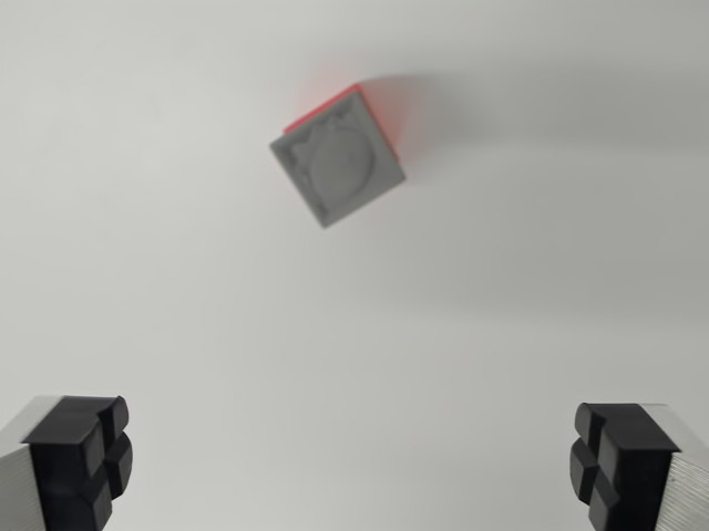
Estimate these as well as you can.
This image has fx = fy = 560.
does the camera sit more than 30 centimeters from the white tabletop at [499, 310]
yes
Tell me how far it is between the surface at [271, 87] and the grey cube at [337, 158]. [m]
About 0.120 meters apart.
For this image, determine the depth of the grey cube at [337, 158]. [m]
Close to 0.301 meters.
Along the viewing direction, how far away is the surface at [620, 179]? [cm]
It's roughly 41.0 centimeters from the lens.
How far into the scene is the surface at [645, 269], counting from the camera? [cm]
Around 43.1 centimeters.
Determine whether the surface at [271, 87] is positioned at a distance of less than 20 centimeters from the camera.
no
